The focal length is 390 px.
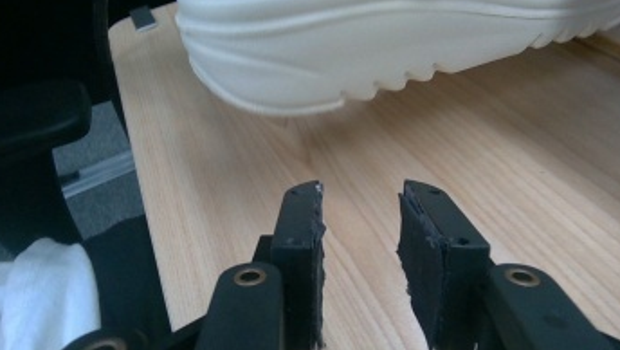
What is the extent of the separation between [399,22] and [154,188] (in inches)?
6.81

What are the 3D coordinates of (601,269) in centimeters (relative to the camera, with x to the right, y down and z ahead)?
(13.0, 4.2, 16.5)

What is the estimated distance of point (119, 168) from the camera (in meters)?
1.237

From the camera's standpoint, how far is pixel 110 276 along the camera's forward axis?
11.61 inches

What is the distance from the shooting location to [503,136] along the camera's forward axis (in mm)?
228

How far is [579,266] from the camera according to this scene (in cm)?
16.8

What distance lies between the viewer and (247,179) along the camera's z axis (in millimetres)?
240

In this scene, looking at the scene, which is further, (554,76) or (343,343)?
(554,76)

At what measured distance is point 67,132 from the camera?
35.5cm

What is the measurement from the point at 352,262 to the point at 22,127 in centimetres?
31.6

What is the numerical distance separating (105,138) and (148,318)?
1248mm

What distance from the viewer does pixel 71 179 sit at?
124.5 centimetres

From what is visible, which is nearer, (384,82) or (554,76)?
(384,82)

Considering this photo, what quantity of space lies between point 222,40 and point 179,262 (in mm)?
114

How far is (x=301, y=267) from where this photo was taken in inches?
2.96

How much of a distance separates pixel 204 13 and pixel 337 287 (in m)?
0.139

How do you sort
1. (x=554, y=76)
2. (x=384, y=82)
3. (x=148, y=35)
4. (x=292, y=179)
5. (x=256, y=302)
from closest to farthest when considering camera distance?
(x=256, y=302) < (x=384, y=82) < (x=292, y=179) < (x=554, y=76) < (x=148, y=35)

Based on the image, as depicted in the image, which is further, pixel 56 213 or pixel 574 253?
pixel 56 213

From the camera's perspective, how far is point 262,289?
67mm

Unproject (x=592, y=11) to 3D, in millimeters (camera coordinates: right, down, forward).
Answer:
(149, -86, 201)

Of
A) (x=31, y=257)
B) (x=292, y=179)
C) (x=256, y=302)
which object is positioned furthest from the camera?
(x=31, y=257)

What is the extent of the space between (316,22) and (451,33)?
6.8cm

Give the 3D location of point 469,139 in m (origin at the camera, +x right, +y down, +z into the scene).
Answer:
(0.096, -0.021, 0.231)
